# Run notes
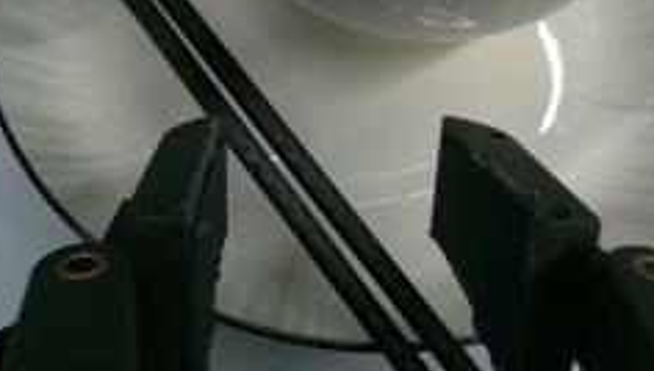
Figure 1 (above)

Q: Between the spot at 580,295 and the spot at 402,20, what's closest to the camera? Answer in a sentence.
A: In this photo, of the spot at 580,295 and the spot at 402,20, the one closer to the camera is the spot at 580,295.
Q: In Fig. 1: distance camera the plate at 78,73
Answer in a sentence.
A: The z-distance from the camera to the plate at 78,73 is 147 mm.
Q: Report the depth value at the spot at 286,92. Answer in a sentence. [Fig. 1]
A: The spot at 286,92 is at a depth of 156 mm.
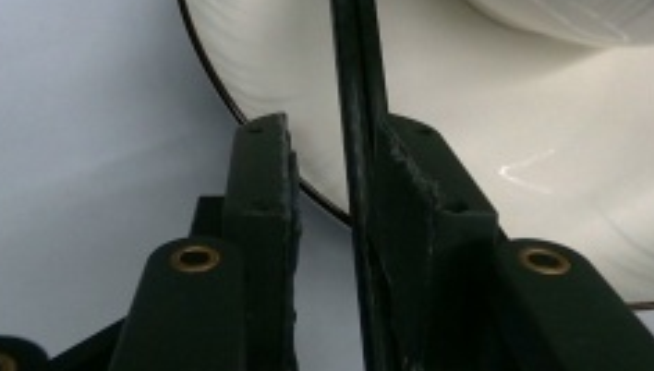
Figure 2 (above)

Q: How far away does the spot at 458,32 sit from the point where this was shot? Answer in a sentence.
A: In this image, the depth of the spot at 458,32 is roughly 176 mm.
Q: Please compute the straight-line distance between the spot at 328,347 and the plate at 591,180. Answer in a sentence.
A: The Euclidean distance from the spot at 328,347 to the plate at 591,180 measures 83 mm.
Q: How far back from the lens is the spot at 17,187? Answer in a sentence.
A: Measured from the camera, the spot at 17,187 is 142 mm away.
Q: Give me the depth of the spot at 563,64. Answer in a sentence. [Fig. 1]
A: The distance from the camera to the spot at 563,64 is 163 mm.
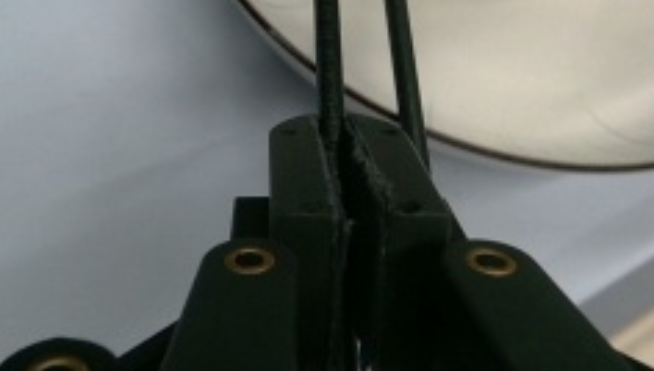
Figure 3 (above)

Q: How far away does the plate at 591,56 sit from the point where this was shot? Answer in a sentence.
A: The distance from the camera to the plate at 591,56 is 177 mm.
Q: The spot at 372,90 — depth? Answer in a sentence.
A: Relative to the camera, the spot at 372,90 sits at a depth of 161 mm.
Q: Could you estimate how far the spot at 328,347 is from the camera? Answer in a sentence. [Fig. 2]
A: Judging by eye, the spot at 328,347 is 144 mm from the camera.
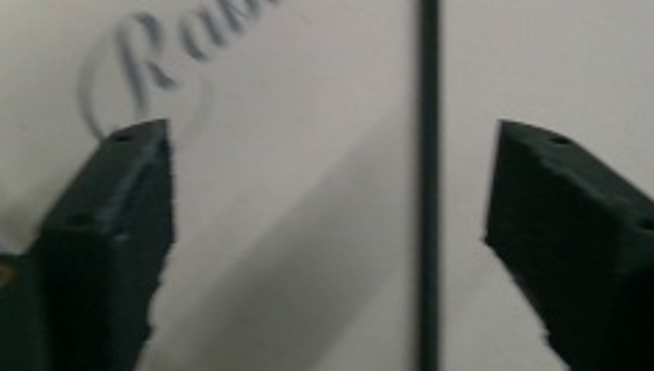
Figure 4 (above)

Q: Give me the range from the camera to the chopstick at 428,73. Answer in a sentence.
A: The depth of the chopstick at 428,73 is 160 mm.
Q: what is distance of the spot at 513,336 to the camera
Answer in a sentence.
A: The estimated depth of the spot at 513,336 from the camera is 143 mm.
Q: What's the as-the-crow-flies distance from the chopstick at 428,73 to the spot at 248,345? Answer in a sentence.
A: The estimated distance from the spot at 248,345 to the chopstick at 428,73 is 83 mm.
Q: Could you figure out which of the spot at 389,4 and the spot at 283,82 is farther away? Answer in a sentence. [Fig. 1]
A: For the spot at 389,4 versus the spot at 283,82, the deeper object is the spot at 283,82.
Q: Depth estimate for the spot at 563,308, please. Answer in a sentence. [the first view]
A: From the lens, the spot at 563,308 is about 78 mm away.
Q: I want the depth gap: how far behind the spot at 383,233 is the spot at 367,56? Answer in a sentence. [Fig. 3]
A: The extra depth of the spot at 367,56 over the spot at 383,233 is 88 mm.
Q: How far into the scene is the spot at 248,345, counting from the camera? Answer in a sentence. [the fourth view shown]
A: Seen from the camera, the spot at 248,345 lies at a depth of 128 mm.
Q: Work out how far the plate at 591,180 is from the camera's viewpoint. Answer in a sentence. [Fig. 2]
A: The plate at 591,180 appears at a camera distance of 166 mm.
